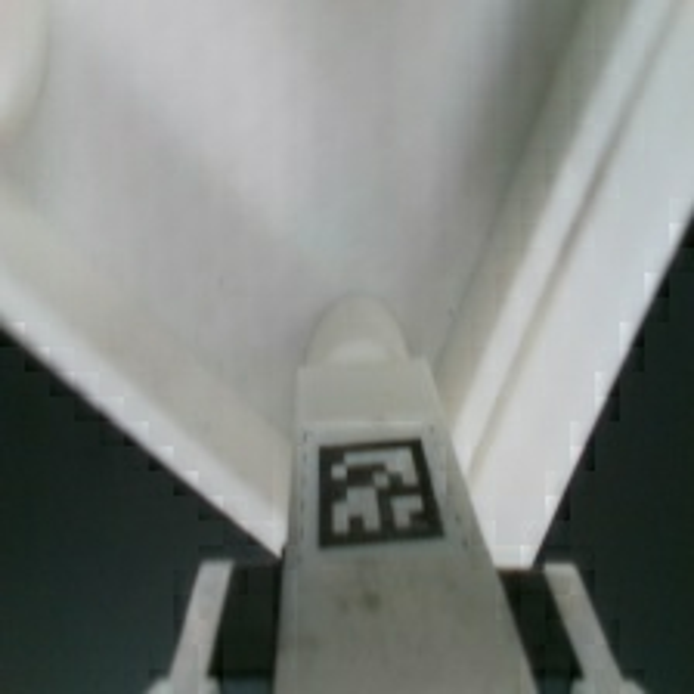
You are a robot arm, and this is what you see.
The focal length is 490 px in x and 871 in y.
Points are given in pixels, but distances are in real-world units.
[INFO] distance between pixel (168, 116) and pixel (556, 444): 11.3cm
[INFO] measured depth of pixel (119, 487): 15.5cm
[INFO] more distant of pixel (168, 116) / pixel (20, 630): Pixel (20, 630)
